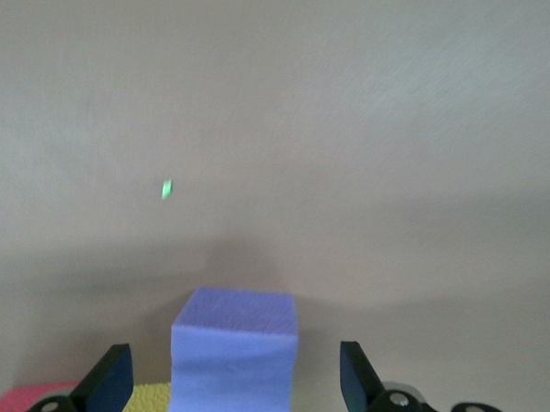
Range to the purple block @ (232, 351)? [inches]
6.4in.
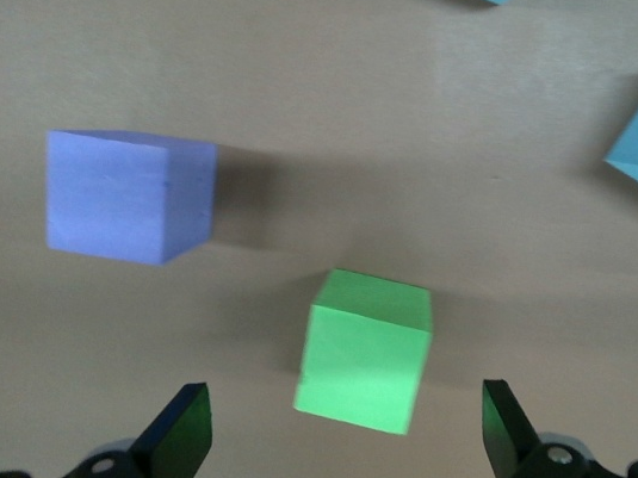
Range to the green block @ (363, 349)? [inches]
8.5in.
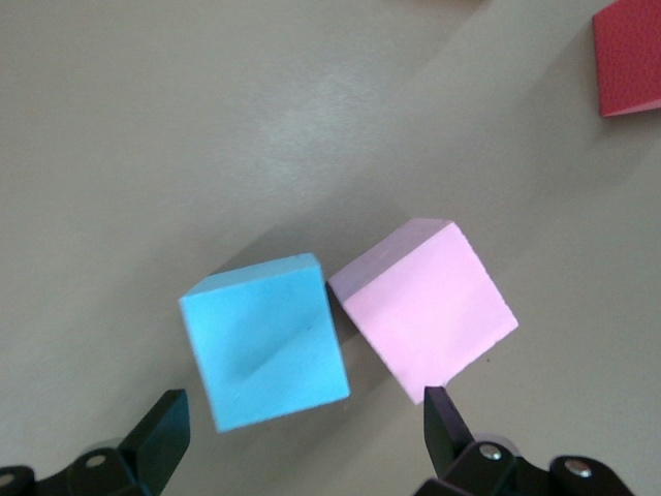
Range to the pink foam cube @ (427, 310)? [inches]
6.8in.
